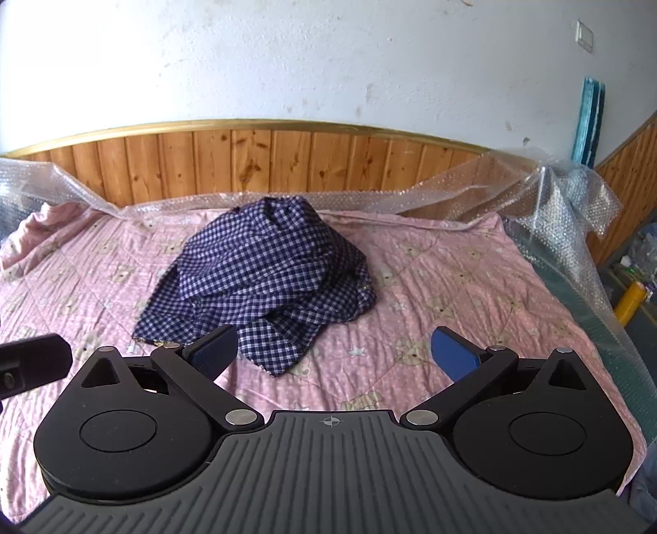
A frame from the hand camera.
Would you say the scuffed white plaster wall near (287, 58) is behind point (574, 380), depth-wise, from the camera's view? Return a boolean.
True
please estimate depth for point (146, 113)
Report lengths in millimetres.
521mm.
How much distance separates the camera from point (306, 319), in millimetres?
461mm.
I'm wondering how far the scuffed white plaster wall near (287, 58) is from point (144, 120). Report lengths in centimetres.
35.0cm.
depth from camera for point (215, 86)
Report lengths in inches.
20.3in.
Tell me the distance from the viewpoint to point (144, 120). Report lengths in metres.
0.527m.
